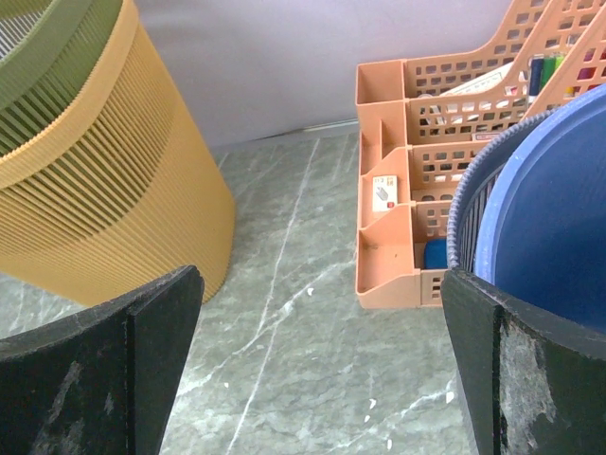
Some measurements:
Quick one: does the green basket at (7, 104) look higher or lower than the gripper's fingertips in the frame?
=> Higher.
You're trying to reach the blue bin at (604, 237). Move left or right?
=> Right.
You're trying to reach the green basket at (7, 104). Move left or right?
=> Left.
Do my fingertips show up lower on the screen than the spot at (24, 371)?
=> Nope.
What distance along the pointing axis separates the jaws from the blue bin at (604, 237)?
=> About 8.8 centimetres.
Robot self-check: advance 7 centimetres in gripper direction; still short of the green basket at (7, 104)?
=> Yep.
